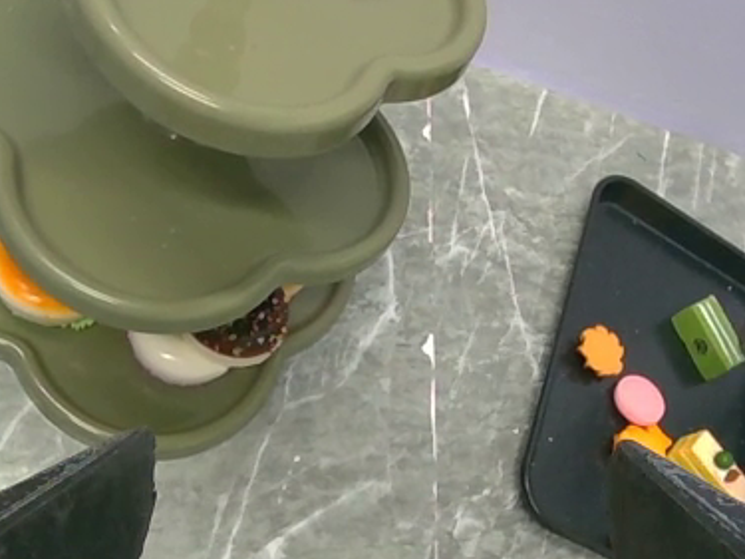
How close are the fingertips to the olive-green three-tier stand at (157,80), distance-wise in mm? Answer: 166 millimetres
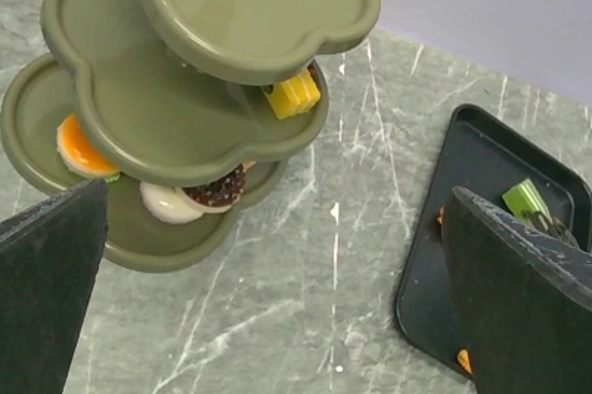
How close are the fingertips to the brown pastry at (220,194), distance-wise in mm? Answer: 374 millimetres
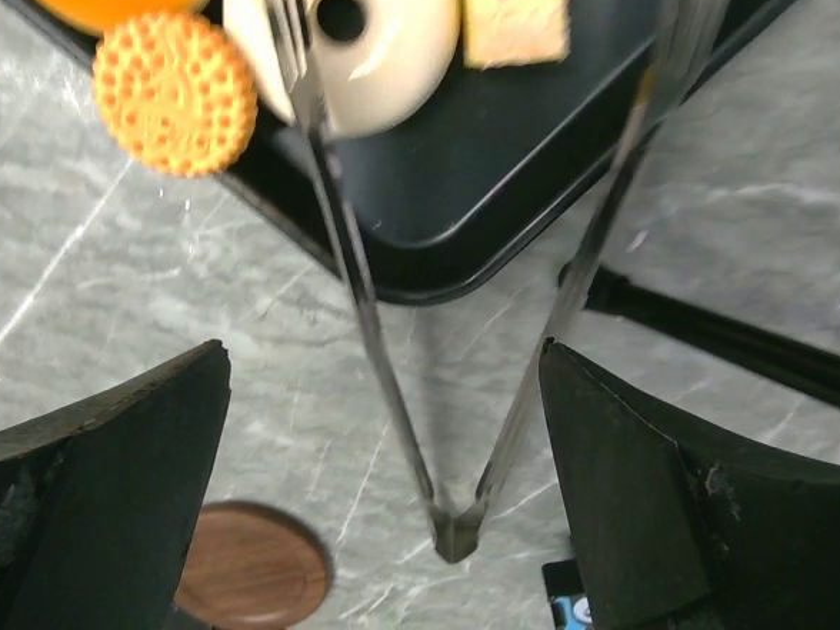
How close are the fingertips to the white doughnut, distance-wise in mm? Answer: 83 millimetres
